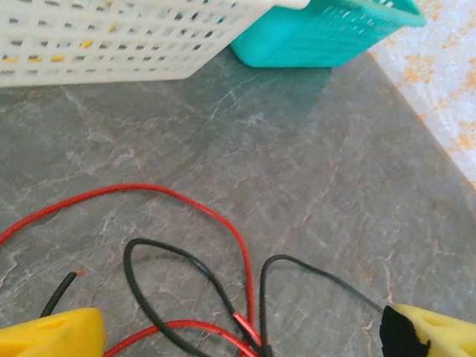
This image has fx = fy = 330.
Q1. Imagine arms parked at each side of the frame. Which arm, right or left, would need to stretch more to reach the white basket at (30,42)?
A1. Right.

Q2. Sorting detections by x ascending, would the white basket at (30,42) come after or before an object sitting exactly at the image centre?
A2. Before.

